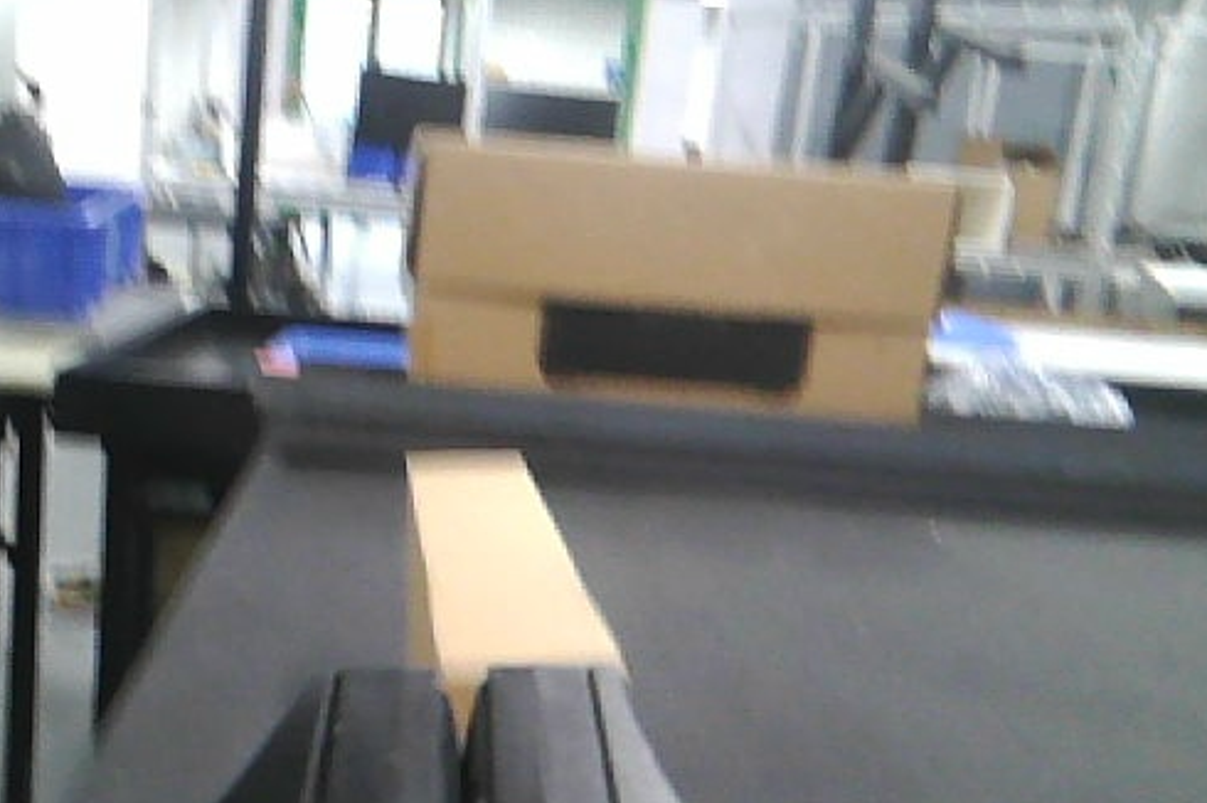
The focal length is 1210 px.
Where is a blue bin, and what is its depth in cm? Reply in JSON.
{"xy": [50, 257], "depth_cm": 171.4}
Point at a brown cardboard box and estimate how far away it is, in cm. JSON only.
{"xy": [525, 230], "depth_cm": 106.1}
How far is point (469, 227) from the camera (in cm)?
105.9
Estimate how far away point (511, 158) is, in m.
1.038
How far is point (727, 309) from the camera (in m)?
1.088
